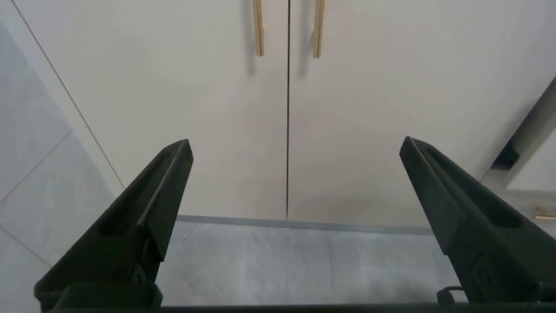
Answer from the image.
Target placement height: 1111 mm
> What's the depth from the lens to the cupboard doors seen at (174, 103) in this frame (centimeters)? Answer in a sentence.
The distance between the lens and the cupboard doors seen at (174, 103) is 45.5 cm.
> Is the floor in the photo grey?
Yes, the floor is grey.
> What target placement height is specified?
1111 mm
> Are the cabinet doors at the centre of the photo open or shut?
The cabinet doors are shut.
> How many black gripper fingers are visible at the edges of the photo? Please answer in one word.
Two
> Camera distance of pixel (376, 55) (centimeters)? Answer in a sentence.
The depth of pixel (376, 55) is 36.0 cm.
